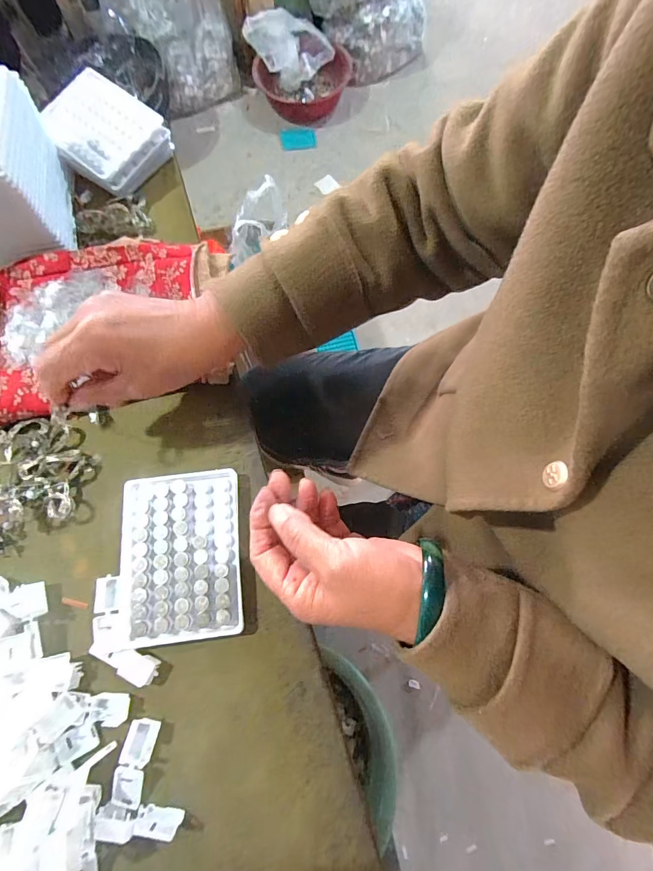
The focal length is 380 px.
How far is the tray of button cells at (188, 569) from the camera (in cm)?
31.0
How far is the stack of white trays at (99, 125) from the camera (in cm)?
42.1
